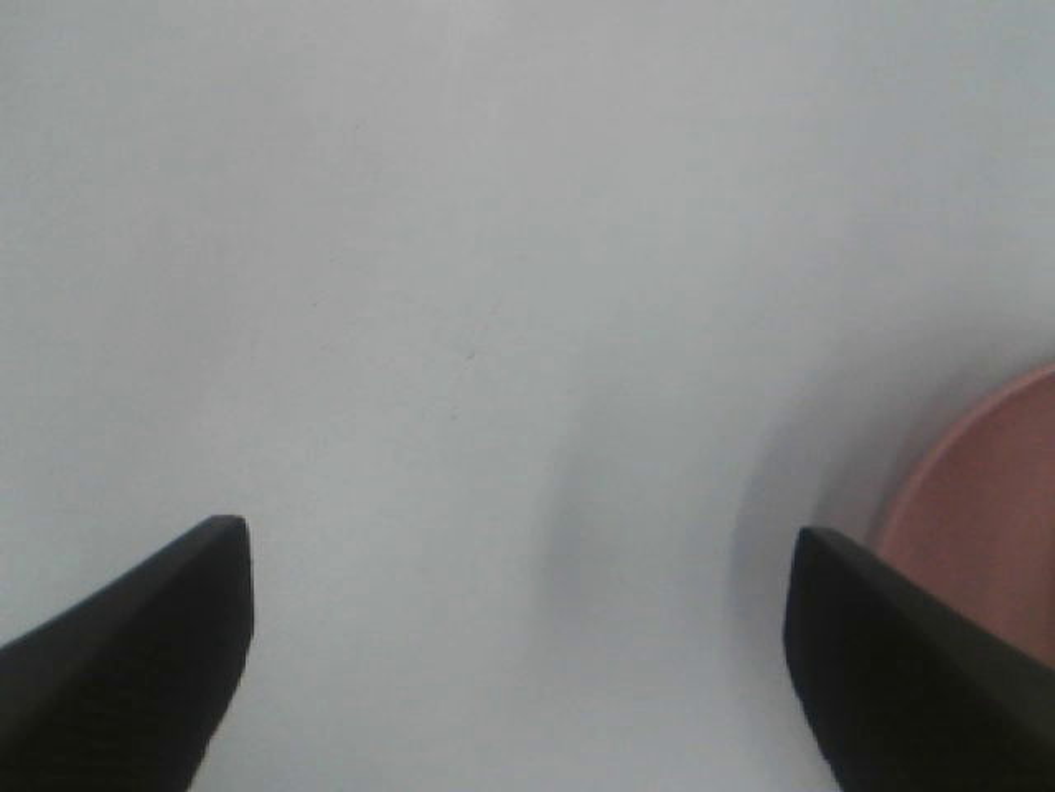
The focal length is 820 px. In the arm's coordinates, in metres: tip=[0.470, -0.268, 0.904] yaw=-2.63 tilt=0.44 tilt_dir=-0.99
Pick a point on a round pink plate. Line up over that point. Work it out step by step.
Round pink plate: at (991, 495)
Where the gripper would land: (533, 495)
Offset right in the image ≈ 0.148 m
Offset up in the image ≈ 0.002 m
Image right, in the arm's axes = (cos(yaw), sin(yaw)) = (cos(-2.63), sin(-2.63)) = (-0.872, -0.490)
Image up, in the arm's axes = (-sin(yaw), cos(yaw)) = (0.490, -0.872)
Move = offset right * image right + offset up * image up = 0.148 * (-0.872, -0.490) + 0.002 * (0.490, -0.872) = (-0.128, -0.074) m
Goal = tip + move = (0.470, -0.268) + (-0.128, -0.074) = (0.342, -0.342) m
Length of the move = sqrt((-0.128)^2 + (-0.074)^2) = 0.148 m
Lined up already (within 0.02 m)? 0.148 >= 0.02, so no
